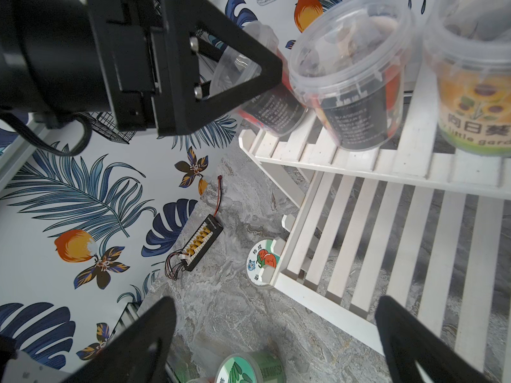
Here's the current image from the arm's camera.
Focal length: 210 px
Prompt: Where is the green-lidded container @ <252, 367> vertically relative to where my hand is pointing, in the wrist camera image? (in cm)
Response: 27.7 down

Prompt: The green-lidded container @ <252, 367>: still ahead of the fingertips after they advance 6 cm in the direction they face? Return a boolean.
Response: True

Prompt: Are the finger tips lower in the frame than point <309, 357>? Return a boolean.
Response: False

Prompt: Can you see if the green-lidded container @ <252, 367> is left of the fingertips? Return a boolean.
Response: True

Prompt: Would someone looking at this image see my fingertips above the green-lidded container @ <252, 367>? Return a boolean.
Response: True

